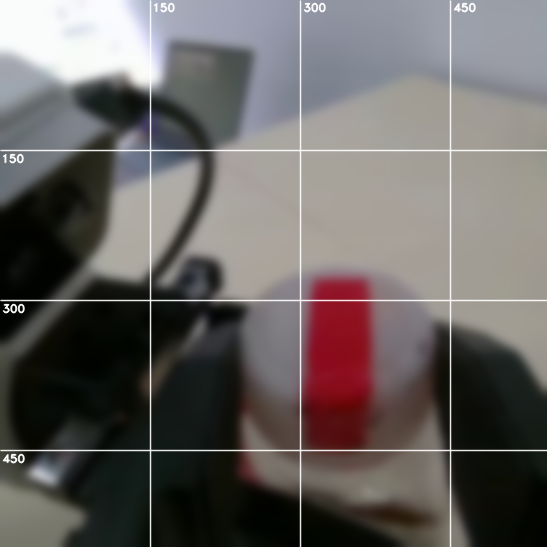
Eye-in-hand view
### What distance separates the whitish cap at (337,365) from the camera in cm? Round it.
8 centimeters

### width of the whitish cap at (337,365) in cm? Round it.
3 centimeters

